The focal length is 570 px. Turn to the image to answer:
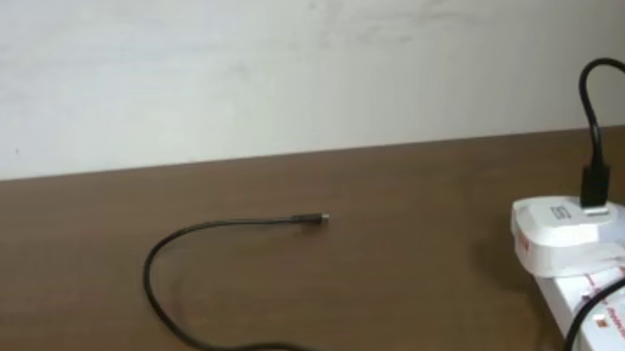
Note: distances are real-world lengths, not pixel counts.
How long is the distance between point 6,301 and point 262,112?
0.305m

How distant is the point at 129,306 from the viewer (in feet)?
1.341

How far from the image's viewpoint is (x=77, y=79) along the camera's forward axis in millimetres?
602

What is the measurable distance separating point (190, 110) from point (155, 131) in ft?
0.156

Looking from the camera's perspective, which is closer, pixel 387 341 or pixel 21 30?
pixel 387 341

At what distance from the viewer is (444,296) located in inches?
15.01

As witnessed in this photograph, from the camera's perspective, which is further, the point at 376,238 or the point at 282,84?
the point at 282,84

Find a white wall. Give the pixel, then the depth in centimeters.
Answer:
(293, 25), 57.4 centimeters

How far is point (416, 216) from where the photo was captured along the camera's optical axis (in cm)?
48.1

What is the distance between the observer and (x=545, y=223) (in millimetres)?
348

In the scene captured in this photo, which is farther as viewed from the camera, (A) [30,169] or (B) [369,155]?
(A) [30,169]

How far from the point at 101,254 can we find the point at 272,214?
0.492 feet

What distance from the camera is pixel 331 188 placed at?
0.546 meters

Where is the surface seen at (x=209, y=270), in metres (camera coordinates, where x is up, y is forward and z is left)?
(-0.075, 0.442, 0.080)

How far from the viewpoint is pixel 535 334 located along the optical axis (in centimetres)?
33.7

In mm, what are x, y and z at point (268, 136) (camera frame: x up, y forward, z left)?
(42, 626, 47)

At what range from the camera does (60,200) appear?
23.18 inches

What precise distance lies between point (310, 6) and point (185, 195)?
0.734 ft
